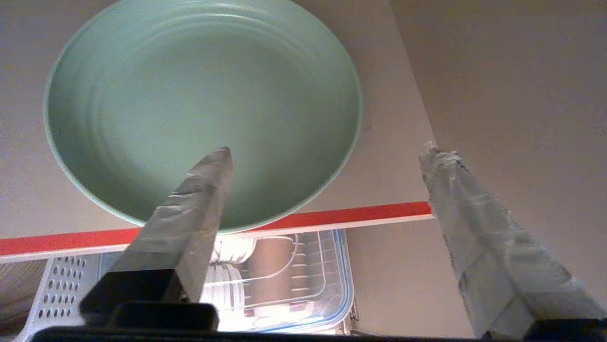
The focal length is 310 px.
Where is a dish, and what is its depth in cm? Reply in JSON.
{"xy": [204, 104], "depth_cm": 23.3}
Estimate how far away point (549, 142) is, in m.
0.15
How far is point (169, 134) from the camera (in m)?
0.22
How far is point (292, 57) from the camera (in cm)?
25.8
